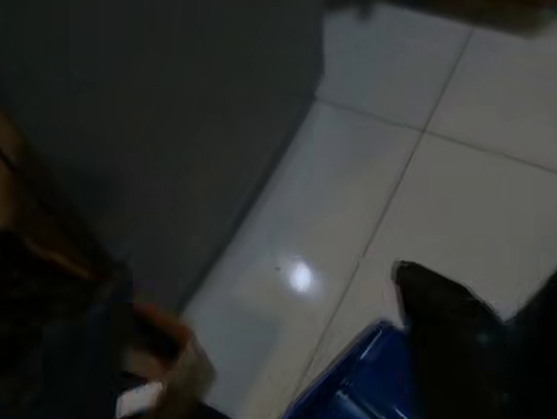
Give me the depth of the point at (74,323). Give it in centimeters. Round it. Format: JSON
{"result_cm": 9}
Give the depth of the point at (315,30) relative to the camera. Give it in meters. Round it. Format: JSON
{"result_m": 0.86}
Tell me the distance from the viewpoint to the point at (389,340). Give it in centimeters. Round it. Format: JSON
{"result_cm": 79}
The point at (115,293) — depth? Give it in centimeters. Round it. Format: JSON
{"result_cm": 10}
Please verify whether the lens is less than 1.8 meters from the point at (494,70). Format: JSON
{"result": true}
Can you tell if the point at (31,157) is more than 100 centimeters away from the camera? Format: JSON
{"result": false}
